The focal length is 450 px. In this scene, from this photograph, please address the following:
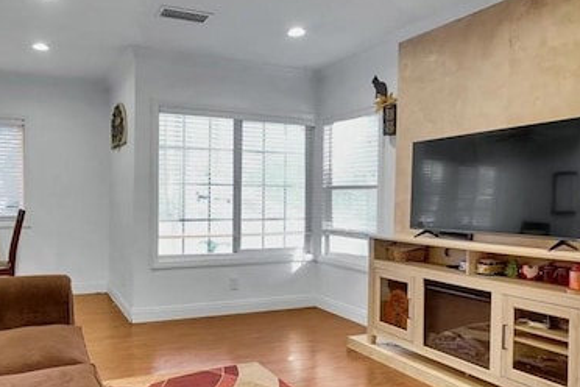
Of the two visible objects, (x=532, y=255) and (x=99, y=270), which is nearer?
(x=532, y=255)

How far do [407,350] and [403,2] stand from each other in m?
2.48

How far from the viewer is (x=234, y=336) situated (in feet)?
12.1

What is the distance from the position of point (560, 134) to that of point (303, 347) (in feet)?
7.12

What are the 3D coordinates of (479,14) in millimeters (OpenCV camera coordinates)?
(1231, -1200, 3363)

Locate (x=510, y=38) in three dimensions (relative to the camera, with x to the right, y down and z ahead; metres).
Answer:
(1.35, -0.98, 3.19)

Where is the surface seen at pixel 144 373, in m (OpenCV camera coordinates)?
(-0.97, 1.19, 2.79)

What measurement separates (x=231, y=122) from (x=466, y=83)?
2.12m

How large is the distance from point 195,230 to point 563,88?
3.01 meters

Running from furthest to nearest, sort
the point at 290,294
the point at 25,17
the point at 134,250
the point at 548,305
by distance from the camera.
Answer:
the point at 290,294 → the point at 134,250 → the point at 25,17 → the point at 548,305

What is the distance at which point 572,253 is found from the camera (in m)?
2.43

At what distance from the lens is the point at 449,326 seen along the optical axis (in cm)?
305

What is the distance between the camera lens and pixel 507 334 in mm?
2663

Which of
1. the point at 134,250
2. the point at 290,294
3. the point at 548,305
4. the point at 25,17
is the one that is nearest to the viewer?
the point at 548,305

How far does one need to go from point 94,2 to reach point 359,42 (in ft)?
7.48

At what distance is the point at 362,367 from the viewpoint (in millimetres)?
3202

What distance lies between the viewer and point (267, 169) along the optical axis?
475 centimetres

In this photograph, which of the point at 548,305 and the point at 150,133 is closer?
the point at 548,305

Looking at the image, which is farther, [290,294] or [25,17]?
[290,294]

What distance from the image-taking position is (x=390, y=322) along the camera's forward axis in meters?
3.38

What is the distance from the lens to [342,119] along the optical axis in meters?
4.63

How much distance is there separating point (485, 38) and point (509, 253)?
153 centimetres

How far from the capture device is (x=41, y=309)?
2.11 metres
